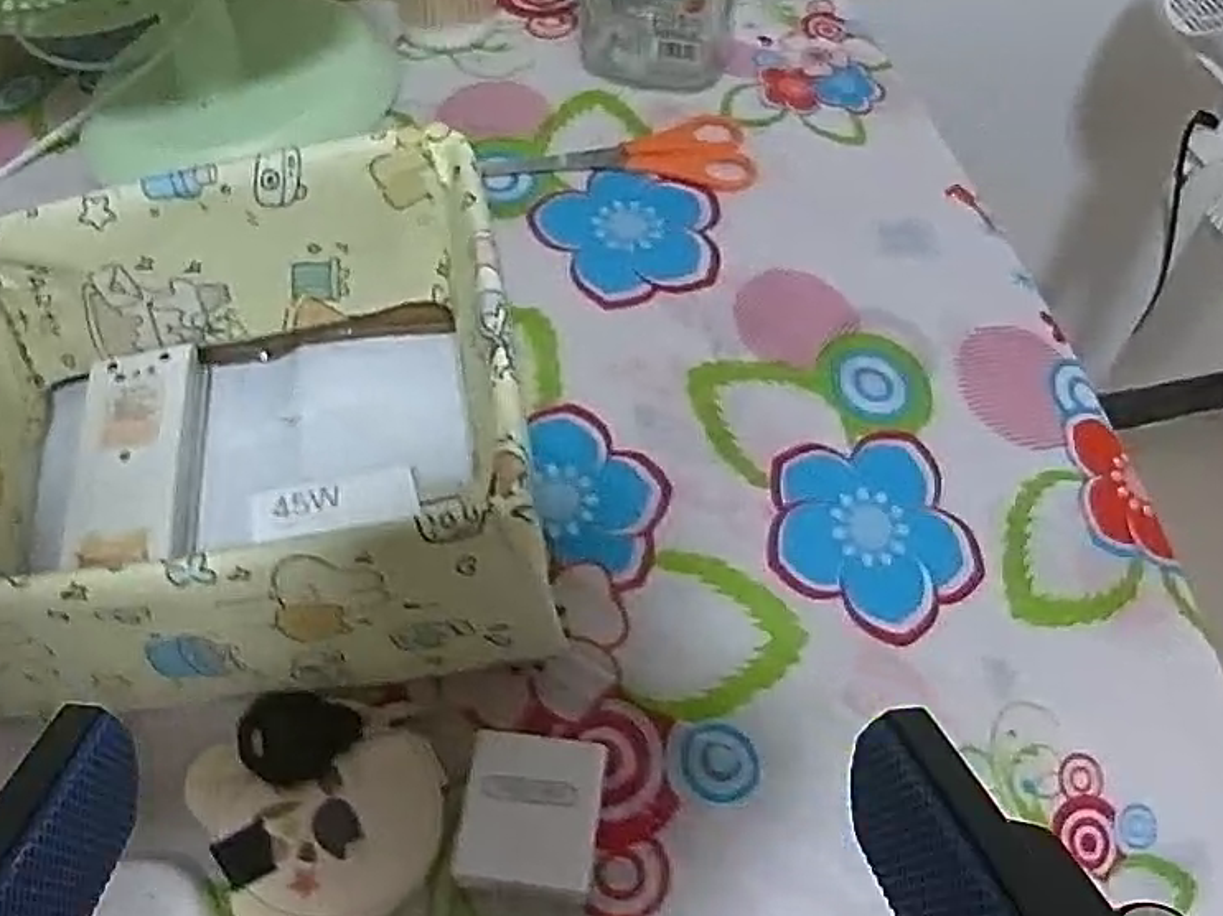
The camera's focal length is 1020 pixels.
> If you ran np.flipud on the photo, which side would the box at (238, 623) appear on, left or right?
left
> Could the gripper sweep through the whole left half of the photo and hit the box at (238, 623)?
yes
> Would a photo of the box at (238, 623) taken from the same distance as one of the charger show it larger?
yes
